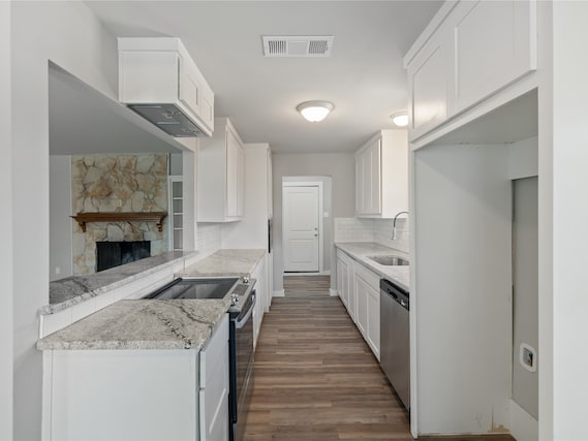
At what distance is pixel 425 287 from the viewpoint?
77.2 inches

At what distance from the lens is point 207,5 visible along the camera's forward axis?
1534 millimetres

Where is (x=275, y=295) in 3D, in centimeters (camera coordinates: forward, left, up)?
(530, 31, -124)

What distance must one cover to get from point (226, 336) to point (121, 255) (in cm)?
502

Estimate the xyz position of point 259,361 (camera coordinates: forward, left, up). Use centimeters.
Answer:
(294, 31, -129)

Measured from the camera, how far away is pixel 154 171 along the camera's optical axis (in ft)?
19.2

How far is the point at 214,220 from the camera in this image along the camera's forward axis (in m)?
3.19

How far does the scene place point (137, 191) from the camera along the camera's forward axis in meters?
5.82

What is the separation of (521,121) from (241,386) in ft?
6.45

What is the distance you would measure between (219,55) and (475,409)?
2685mm

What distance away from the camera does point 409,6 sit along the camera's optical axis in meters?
1.57

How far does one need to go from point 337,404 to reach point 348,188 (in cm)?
357

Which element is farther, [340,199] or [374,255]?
[340,199]

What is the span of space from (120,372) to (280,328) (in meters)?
2.76

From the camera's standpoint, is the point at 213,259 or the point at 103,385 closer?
the point at 103,385

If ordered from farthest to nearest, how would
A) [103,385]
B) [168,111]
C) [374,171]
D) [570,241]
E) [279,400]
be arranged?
[374,171] → [279,400] → [168,111] → [103,385] → [570,241]

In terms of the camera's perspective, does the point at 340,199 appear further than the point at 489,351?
Yes

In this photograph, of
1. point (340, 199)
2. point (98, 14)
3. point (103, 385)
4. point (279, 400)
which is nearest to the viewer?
point (103, 385)

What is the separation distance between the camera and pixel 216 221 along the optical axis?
3199mm

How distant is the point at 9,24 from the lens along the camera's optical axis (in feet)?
3.57

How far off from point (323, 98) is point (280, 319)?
2.72m

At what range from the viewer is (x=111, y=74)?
1.72m

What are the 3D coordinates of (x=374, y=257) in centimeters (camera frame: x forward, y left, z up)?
(369, -92, -43)
